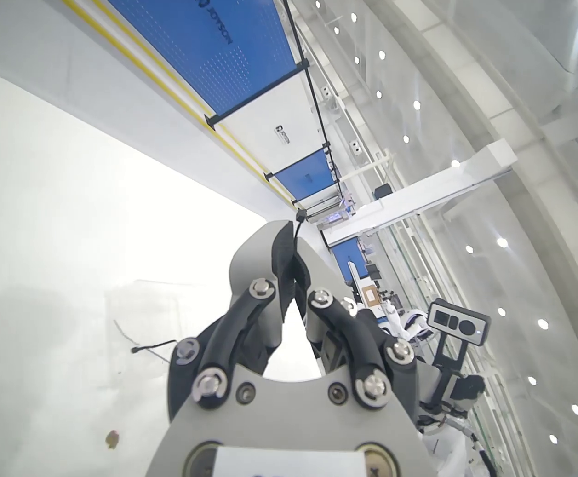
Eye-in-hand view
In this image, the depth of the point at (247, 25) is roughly 1.6 meters.
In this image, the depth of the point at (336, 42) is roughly 5.4 meters.
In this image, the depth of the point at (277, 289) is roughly 0.1 meters.
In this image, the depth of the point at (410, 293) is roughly 5.2 meters.
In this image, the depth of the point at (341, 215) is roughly 4.9 meters.
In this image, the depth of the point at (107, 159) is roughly 0.3 meters.
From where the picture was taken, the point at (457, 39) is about 3.4 meters away.
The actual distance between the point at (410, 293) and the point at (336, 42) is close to 6.6 meters.
